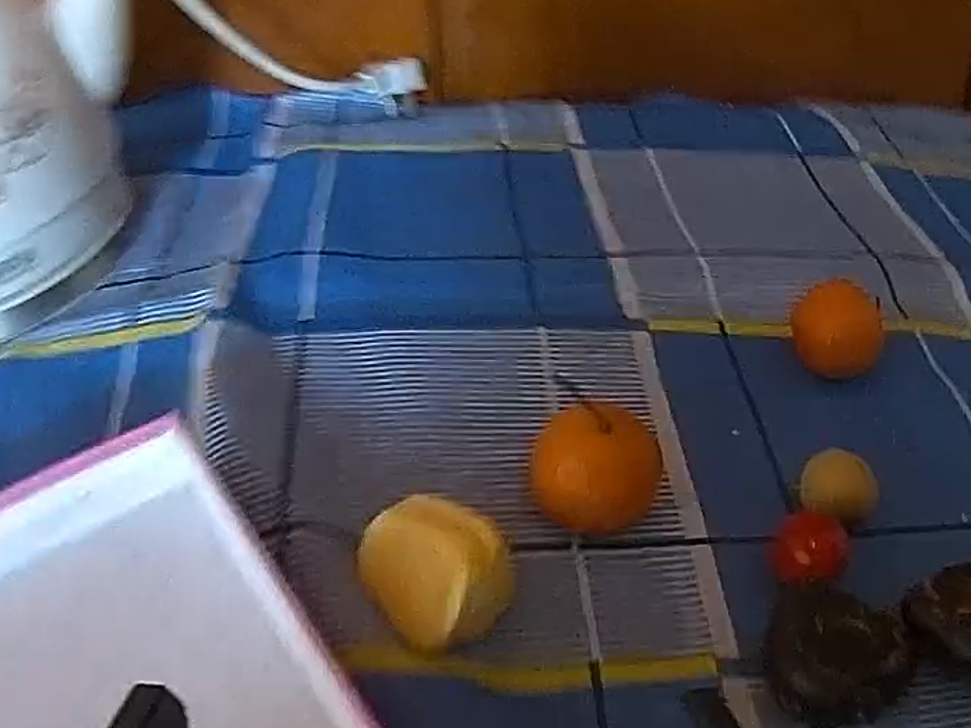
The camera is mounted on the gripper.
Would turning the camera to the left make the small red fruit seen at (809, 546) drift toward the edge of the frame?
yes
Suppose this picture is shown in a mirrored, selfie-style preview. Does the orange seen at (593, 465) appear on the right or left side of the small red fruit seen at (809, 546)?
right
